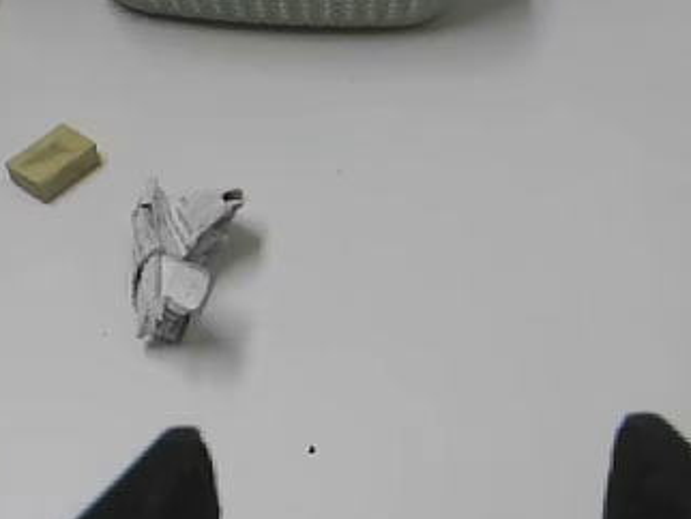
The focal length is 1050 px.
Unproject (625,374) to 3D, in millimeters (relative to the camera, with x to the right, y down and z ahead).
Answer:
(105, 43, 388)

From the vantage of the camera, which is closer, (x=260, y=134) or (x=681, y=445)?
(x=681, y=445)

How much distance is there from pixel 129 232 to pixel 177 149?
4.8 centimetres

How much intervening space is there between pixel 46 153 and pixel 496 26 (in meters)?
0.22

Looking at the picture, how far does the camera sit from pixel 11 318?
41.1 cm

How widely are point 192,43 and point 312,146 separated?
0.09m

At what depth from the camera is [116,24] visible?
521mm

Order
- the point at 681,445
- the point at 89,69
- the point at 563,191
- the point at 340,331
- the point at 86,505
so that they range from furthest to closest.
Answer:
the point at 89,69
the point at 563,191
the point at 340,331
the point at 86,505
the point at 681,445

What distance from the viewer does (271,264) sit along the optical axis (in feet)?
1.39

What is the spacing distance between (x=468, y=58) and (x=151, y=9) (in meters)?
0.15

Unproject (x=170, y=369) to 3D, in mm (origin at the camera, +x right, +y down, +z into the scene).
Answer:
(-64, 41, 394)

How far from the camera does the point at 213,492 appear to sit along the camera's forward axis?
116mm

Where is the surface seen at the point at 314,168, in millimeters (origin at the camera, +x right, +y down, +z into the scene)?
(-13, -39, 458)

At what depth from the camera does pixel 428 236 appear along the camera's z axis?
0.43 metres

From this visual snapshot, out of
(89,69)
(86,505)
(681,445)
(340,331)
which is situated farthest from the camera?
(89,69)

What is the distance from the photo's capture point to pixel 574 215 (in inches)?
17.25

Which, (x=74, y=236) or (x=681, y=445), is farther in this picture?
(x=74, y=236)

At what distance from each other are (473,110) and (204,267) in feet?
0.48

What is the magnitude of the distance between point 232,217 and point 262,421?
0.280 ft

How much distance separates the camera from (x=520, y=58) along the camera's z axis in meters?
0.50

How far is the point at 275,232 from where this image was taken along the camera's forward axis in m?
0.44

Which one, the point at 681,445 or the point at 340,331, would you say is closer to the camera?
the point at 681,445

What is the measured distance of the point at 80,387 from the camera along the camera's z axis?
0.39 meters
